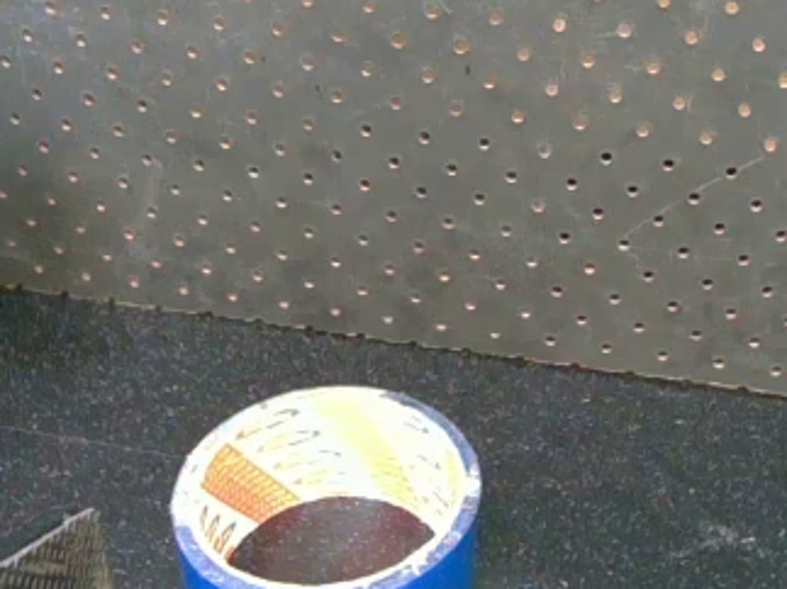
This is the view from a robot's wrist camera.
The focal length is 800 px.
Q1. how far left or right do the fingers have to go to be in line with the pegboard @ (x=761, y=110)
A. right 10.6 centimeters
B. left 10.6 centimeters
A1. A

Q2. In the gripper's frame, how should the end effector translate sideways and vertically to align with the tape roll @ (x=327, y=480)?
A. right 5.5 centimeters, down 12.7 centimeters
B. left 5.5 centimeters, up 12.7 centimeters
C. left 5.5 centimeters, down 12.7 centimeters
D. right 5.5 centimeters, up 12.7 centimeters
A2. C

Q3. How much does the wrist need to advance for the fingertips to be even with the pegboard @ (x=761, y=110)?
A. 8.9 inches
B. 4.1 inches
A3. A

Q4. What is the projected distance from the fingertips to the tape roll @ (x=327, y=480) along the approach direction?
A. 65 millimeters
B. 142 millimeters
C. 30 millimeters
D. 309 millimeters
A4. B

